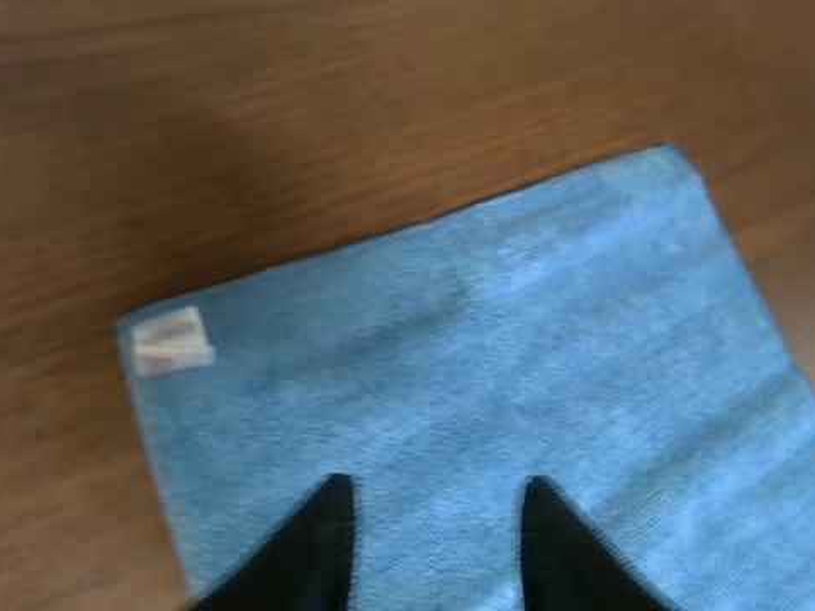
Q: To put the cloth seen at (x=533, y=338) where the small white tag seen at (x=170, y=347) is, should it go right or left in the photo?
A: Left
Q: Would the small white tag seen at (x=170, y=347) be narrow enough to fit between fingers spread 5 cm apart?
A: Yep
